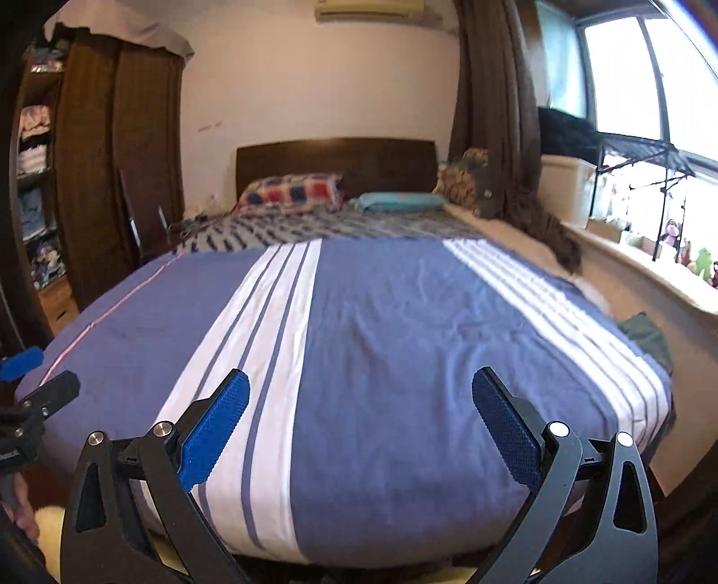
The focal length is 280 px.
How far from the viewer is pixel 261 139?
5.685 ft

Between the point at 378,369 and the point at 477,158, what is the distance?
166.7 cm

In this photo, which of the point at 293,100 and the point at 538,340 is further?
the point at 293,100

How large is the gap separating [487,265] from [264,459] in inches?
30.64

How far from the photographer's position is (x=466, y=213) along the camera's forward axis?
1514 millimetres

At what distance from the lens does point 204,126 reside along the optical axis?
163.4 centimetres

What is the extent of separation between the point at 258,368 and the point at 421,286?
415 mm

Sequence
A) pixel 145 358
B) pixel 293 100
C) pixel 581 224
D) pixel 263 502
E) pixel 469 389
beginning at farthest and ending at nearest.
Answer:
pixel 293 100
pixel 581 224
pixel 145 358
pixel 469 389
pixel 263 502

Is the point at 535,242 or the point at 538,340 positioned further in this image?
the point at 535,242

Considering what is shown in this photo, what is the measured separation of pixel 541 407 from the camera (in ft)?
0.94

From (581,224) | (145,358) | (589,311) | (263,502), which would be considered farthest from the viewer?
(581,224)

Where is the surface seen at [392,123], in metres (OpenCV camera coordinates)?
(0.248, -1.255, 1.737)

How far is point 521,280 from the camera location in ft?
2.21

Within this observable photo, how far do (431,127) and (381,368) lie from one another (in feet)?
6.55

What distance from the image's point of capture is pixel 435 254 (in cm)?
86.1

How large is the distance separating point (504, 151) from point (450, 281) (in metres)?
1.08

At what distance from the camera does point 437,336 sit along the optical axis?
0.45 m

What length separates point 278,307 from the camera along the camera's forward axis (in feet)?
1.81

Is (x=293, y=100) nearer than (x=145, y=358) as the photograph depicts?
No

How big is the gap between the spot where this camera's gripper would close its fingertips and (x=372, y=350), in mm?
290

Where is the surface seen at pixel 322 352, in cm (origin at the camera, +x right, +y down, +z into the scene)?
(-5.6, 8.8, 41.6)

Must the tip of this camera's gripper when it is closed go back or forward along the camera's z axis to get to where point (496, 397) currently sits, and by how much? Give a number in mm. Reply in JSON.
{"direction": "back", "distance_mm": 43}

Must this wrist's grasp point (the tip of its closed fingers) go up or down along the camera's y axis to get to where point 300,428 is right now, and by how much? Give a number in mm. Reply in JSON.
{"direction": "down", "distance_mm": 114}

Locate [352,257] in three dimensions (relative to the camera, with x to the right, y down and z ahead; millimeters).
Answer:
(-18, -113, 817)

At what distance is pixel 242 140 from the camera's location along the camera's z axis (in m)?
1.73

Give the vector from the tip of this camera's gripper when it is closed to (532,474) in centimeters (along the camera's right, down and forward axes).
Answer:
(5.0, 1.6, -7.3)

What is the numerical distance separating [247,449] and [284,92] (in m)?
2.18
